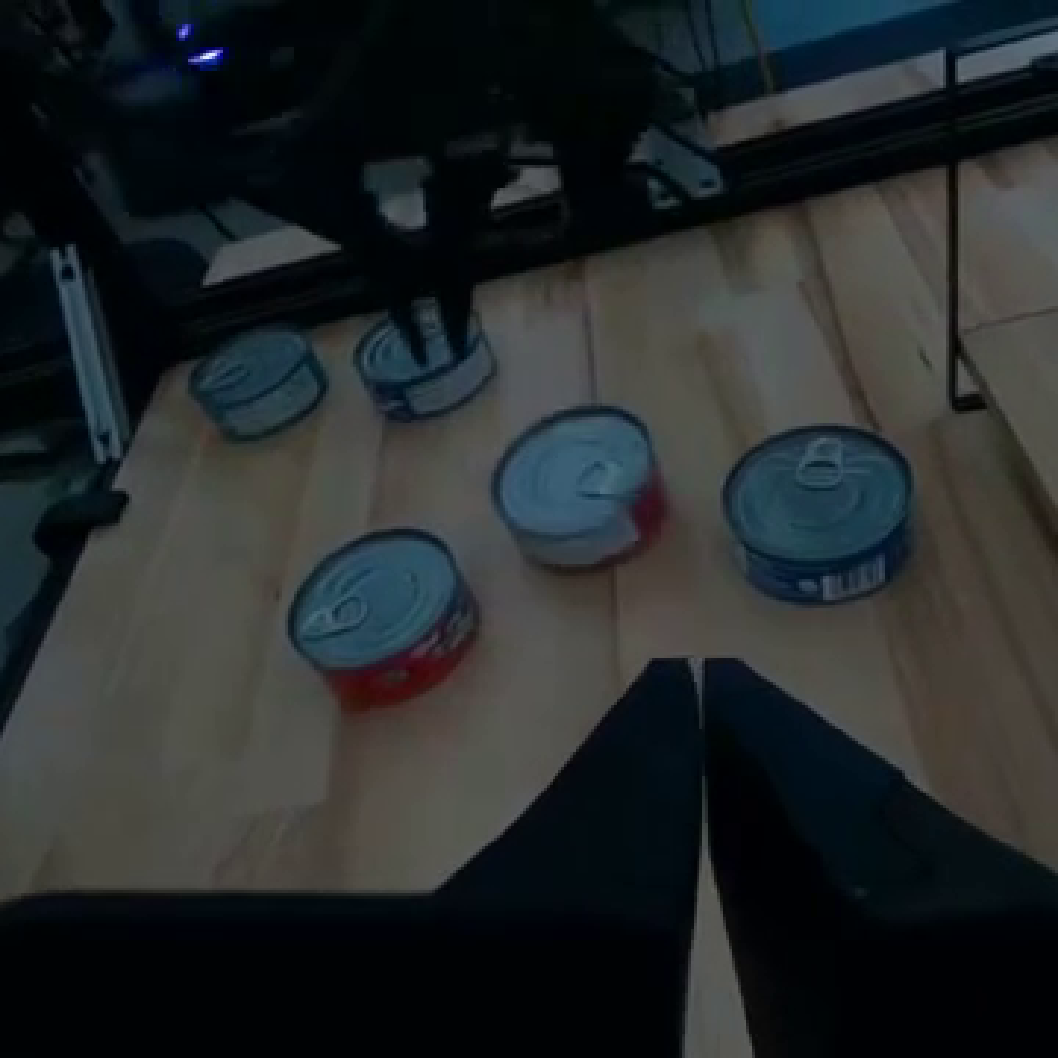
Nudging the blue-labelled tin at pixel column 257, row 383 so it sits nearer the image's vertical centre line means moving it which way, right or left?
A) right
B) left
A
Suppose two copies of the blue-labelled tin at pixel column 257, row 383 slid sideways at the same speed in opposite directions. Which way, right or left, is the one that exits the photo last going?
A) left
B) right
B
